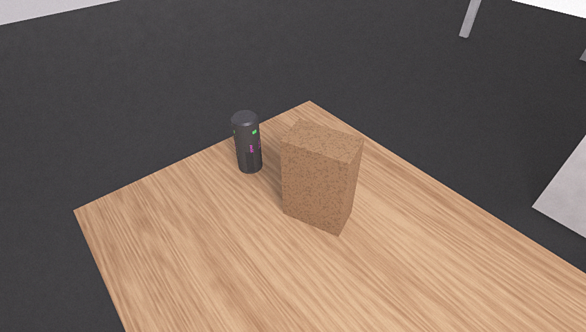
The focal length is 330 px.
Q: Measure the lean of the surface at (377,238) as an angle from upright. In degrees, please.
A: Approximately 90°
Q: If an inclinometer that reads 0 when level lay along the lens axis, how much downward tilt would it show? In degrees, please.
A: Approximately 43°
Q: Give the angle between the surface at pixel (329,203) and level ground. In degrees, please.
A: Approximately 90°
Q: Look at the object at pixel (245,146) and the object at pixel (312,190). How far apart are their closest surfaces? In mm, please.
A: Approximately 102 millimetres
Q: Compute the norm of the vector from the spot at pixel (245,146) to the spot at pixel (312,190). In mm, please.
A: Approximately 184 millimetres
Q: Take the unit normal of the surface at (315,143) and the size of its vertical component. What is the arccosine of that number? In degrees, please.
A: Approximately 0°
